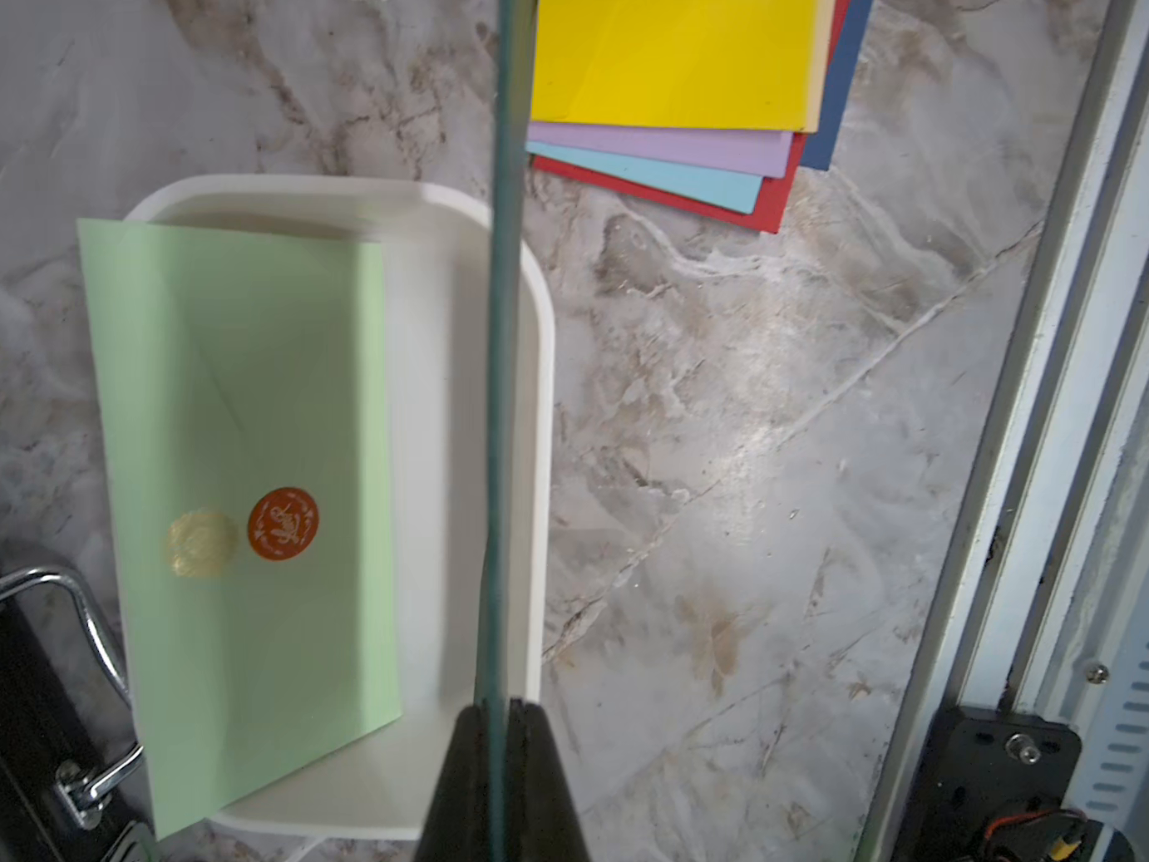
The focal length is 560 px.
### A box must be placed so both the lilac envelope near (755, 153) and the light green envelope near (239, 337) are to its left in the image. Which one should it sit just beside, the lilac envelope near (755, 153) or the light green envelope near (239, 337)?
the lilac envelope

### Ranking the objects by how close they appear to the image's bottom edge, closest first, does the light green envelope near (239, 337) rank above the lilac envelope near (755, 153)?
yes

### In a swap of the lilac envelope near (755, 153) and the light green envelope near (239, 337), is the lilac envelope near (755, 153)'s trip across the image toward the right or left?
left

